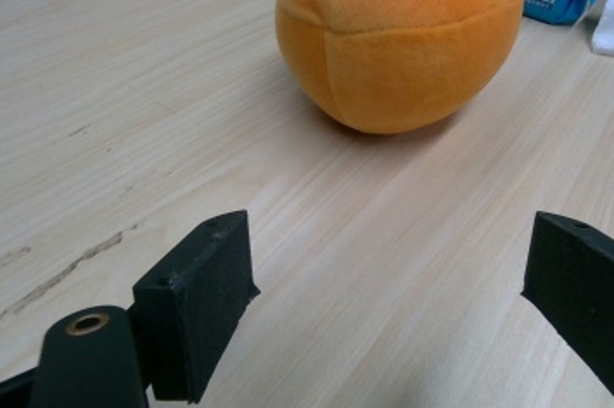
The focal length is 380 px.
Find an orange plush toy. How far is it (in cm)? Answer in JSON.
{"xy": [390, 59], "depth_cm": 16.2}
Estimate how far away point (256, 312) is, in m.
0.15
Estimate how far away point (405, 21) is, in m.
0.15
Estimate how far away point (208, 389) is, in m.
0.14
